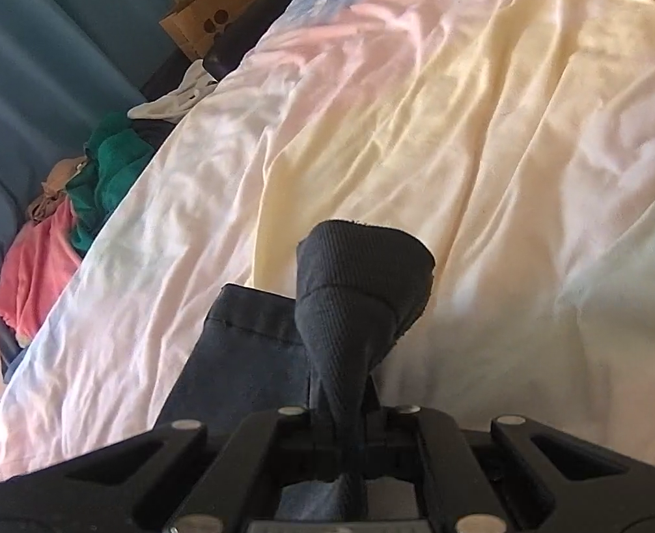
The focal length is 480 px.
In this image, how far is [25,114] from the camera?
1.185 meters

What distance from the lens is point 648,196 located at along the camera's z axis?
0.615 feet

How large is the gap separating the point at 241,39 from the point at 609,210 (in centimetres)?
85.9

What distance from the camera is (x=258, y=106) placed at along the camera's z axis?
511mm

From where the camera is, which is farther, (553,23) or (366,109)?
(366,109)

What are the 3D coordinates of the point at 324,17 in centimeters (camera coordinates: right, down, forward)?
(-0.6, -32.8, 58.1)

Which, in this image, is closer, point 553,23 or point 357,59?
point 553,23

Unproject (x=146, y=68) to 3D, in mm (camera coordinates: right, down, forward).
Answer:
(-582, -634, 1387)

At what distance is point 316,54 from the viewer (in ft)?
1.684

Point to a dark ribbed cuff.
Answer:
(359, 287)

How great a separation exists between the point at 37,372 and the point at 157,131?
728mm

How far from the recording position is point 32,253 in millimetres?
1091

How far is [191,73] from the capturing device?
122.0 centimetres

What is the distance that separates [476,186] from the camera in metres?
0.262

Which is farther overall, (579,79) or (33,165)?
(33,165)

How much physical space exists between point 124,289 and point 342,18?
15.80 inches

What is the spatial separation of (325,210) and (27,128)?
1.288m

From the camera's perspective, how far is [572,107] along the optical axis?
247 mm
